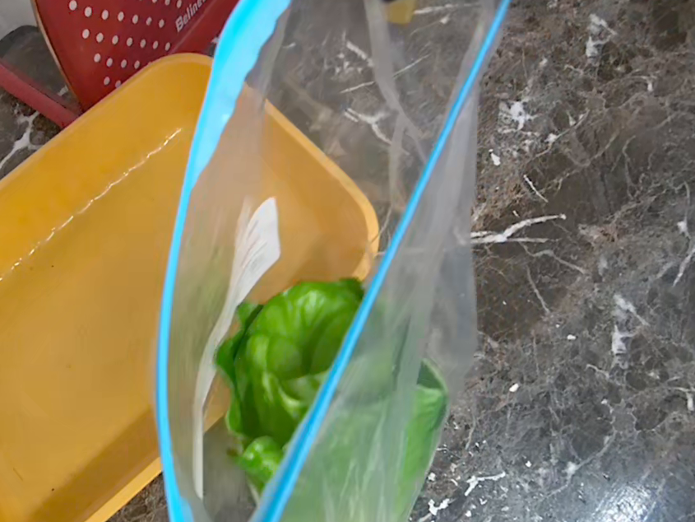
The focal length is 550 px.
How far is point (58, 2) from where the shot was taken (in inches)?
14.27

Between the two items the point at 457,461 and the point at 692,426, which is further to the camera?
the point at 692,426

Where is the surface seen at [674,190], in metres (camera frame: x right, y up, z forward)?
(0.240, 0.048, 0.516)

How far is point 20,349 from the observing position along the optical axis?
404mm

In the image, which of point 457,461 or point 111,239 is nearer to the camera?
point 457,461

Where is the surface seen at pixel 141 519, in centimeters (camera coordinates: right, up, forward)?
(-15.1, -17.9, 37.2)

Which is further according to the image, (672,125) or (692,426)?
(672,125)

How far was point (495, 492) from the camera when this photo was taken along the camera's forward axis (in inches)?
16.11

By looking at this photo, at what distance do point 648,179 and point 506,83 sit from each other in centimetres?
13.2

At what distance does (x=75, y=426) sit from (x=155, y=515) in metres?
0.090

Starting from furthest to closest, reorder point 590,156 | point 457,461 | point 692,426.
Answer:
point 590,156 → point 692,426 → point 457,461

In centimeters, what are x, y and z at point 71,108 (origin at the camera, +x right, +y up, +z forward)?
(-24.7, 13.0, 46.1)

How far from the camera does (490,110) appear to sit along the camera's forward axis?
0.536 metres

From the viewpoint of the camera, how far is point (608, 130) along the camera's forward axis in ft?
1.755

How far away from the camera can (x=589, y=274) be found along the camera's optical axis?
481 millimetres

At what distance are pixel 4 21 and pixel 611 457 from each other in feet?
1.783

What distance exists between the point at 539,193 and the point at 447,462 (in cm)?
21.9

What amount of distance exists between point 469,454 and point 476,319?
0.095 m

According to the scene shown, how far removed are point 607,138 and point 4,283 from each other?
0.519 m

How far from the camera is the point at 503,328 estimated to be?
1.503 ft

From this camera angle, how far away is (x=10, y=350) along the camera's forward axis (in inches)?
15.85

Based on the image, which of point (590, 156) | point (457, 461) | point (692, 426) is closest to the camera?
point (457, 461)

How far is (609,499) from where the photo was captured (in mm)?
417
